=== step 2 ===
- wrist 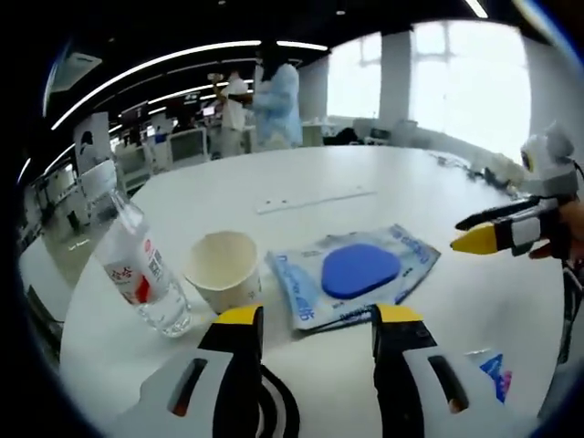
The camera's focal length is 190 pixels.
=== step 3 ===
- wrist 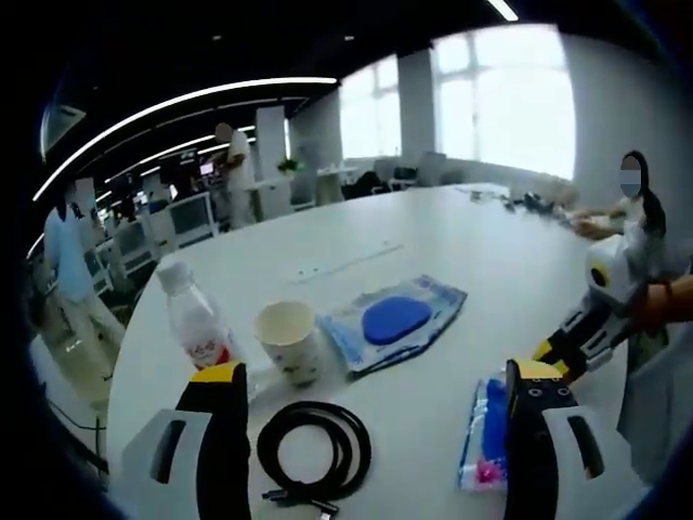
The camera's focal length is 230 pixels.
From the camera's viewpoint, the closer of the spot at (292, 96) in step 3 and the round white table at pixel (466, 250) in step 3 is the round white table at pixel (466, 250) in step 3.
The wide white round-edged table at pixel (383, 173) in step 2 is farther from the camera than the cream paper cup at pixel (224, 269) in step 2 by 437 millimetres.
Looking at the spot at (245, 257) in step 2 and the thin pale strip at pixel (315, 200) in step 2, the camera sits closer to the spot at (245, 257) in step 2.
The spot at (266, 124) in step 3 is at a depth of 4223 millimetres.
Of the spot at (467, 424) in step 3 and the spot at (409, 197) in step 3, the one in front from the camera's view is the spot at (467, 424) in step 3.
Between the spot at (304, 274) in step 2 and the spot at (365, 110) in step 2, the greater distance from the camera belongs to the spot at (365, 110) in step 2.
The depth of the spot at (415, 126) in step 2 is 1622 millimetres.
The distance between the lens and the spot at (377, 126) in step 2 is 2590 millimetres.
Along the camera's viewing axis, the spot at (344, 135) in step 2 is 2354 millimetres out.
